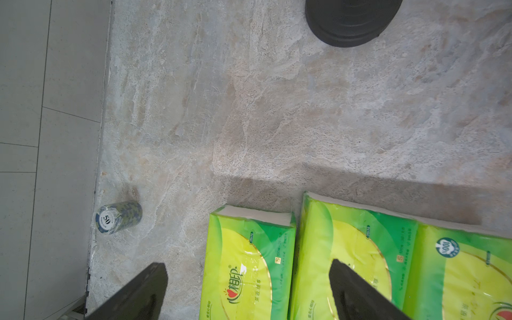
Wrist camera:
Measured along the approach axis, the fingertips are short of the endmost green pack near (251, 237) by 7.1 centimetres.
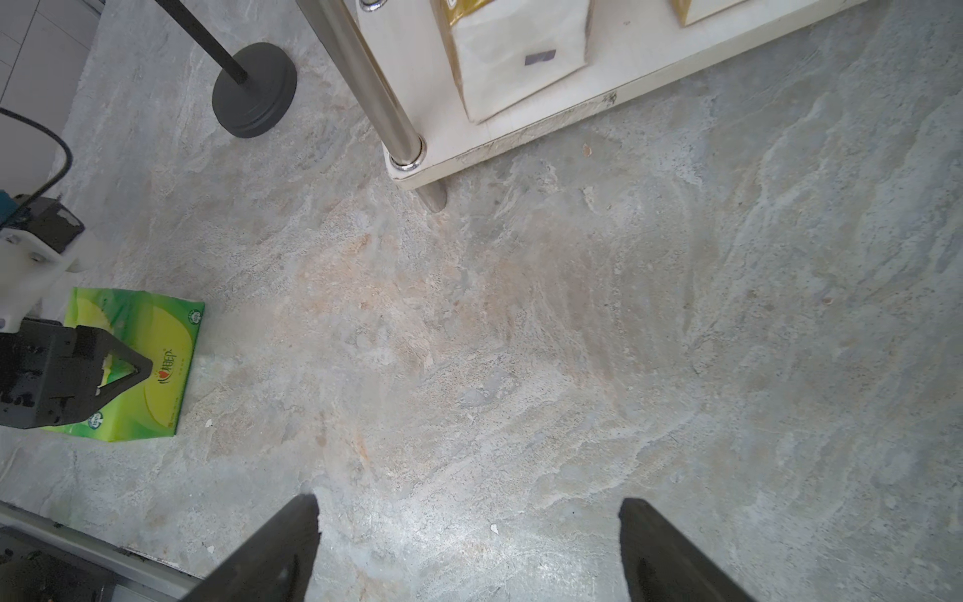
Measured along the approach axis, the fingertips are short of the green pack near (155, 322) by 23.5 centimetres.
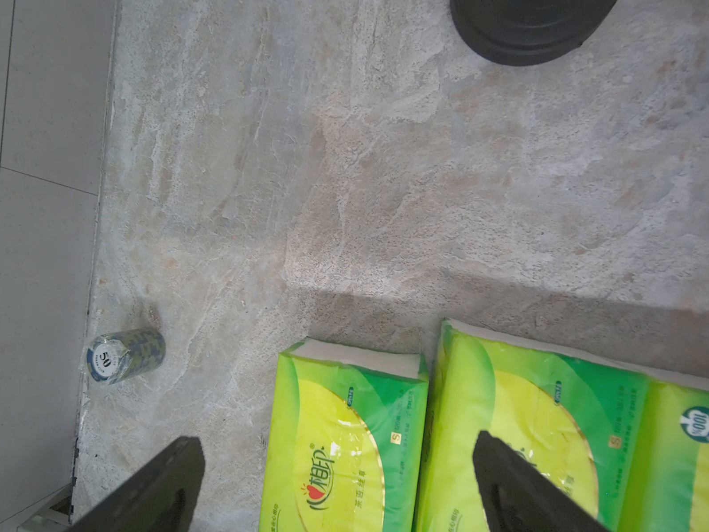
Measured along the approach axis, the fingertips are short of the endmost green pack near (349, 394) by 6.5 centimetres.
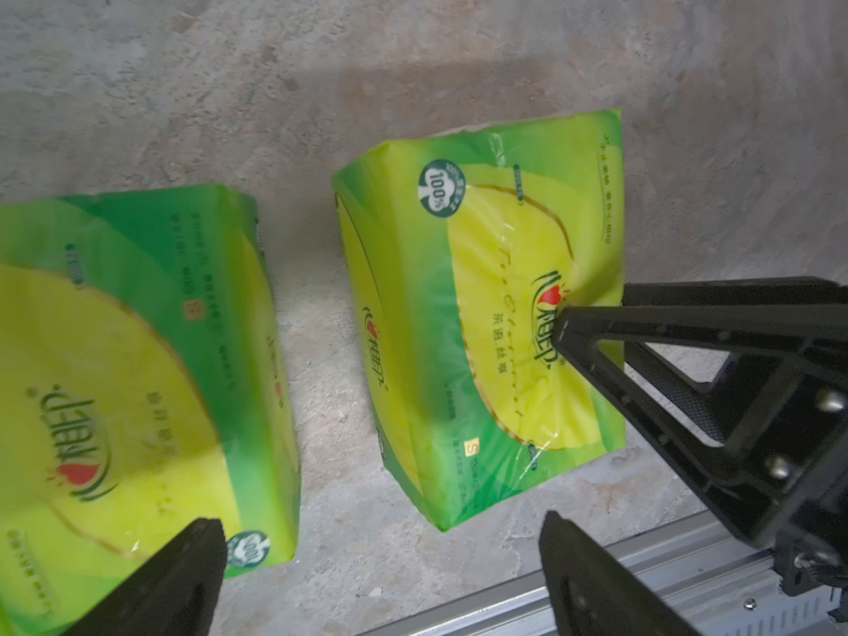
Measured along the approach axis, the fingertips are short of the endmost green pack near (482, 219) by 6.1 centimetres.
